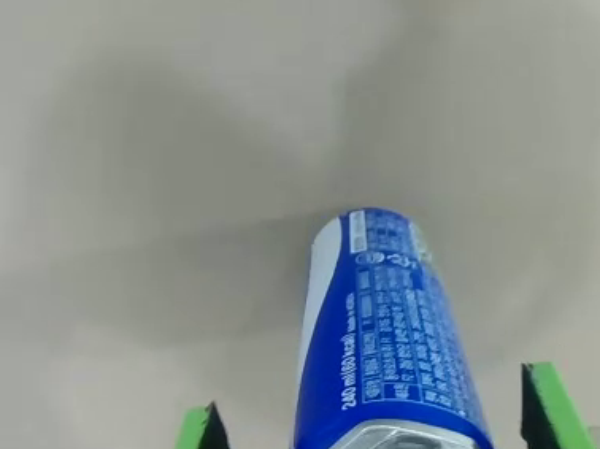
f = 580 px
Of point [30, 329] and point [311, 46], the one sitting further away is point [30, 329].
The camera sees point [578, 81] at a depth of 220 mm.
The z-distance from the camera to point [481, 197] is 236 mm.
From the viewpoint of this photo, point [530, 164] is 232 mm away.
The camera sees point [105, 441] at a depth of 270 mm.
